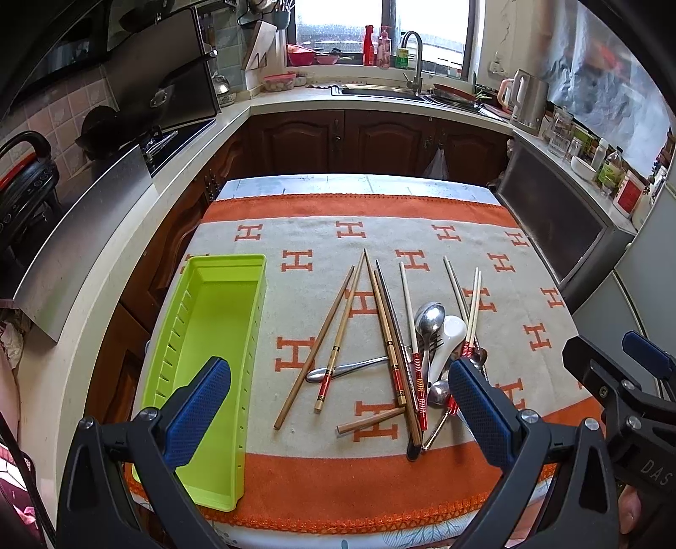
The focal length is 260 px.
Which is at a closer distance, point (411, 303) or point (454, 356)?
point (454, 356)

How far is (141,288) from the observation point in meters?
0.33

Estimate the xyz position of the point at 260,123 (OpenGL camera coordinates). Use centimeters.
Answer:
(-28.3, 60.6, -80.2)

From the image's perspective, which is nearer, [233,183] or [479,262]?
[479,262]

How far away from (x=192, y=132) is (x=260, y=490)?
31.87 inches

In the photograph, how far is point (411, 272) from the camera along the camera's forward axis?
0.37 meters

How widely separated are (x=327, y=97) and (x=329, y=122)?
0.11 meters

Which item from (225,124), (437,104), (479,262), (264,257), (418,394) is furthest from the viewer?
(437,104)

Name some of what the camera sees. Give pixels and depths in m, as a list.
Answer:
- green tray [211,338]: 0.296 m
- dozen chopsticks [338,334]: 0.302 m
- outer chopstick [315,346]: 0.293 m

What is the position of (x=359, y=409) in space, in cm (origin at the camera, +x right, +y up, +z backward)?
(2.4, -13.0, -25.2)

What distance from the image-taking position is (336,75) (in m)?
1.05

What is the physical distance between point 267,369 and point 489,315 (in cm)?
30.4

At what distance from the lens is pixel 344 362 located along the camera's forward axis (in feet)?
0.94

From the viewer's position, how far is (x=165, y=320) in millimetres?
258

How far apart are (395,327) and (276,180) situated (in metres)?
0.43

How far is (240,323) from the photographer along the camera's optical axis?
12.23 inches

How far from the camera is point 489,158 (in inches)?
35.40

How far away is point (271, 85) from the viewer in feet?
3.00
